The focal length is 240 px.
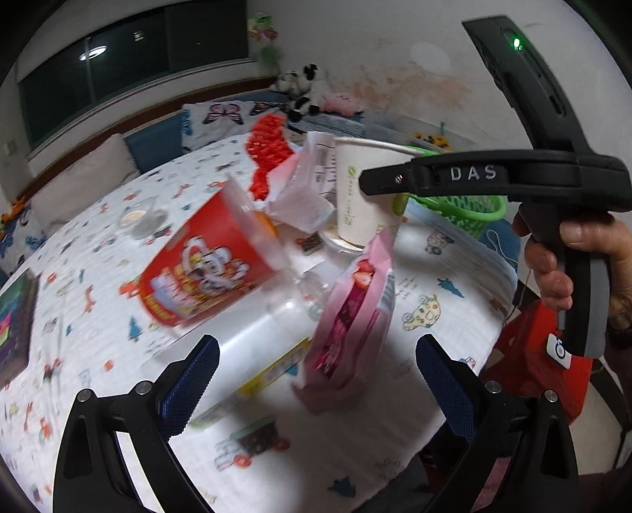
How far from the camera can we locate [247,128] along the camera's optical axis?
1067mm

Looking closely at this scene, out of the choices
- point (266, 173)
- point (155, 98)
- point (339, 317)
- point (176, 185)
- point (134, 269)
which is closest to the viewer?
point (339, 317)

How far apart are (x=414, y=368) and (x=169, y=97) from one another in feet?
6.841

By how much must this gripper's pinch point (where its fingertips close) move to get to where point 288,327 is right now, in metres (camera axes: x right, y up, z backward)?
(-0.021, -0.013, -0.064)

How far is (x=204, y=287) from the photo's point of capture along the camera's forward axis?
0.506 feet

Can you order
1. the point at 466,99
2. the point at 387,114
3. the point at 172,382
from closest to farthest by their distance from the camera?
the point at 172,382 → the point at 466,99 → the point at 387,114

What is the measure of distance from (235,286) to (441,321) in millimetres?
174

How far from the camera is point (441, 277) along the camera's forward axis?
0.227 metres

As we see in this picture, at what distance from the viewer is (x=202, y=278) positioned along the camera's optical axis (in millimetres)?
151

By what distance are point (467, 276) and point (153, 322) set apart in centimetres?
32.6

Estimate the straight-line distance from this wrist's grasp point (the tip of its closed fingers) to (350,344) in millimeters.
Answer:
22

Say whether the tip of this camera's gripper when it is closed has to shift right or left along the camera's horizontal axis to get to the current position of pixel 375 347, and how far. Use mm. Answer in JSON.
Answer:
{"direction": "right", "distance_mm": 36}

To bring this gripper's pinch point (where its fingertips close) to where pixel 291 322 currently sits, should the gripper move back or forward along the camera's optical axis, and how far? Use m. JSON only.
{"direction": "forward", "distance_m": 0.067}

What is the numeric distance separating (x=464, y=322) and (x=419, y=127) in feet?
3.504

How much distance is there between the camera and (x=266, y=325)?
0.195m

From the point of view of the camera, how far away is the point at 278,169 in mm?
162

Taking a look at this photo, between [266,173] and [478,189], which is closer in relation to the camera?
[478,189]

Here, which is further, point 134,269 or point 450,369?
point 134,269

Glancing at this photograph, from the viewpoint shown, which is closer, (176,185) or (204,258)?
(204,258)

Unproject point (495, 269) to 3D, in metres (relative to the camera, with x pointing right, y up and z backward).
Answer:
(0.213, -0.002, -0.230)

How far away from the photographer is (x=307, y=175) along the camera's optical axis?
0.158 m

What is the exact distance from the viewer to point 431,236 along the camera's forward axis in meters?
0.269

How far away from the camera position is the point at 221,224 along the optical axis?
0.144 metres

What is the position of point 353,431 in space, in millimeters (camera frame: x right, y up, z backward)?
(26, -111, -137)

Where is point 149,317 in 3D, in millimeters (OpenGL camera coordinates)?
(-164, -48, -198)

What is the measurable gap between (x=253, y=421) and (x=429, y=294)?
7.36 inches

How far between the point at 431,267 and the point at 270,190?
179mm
